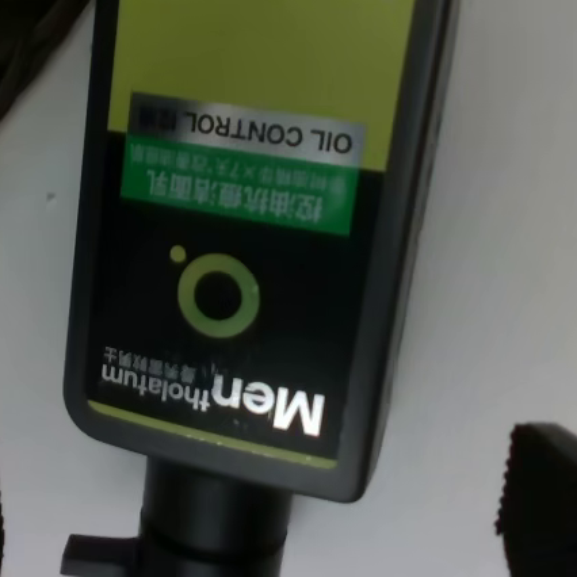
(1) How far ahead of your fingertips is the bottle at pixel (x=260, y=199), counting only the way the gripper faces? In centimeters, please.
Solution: Roughly 3 cm.
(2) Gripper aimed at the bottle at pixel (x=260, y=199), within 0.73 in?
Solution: no
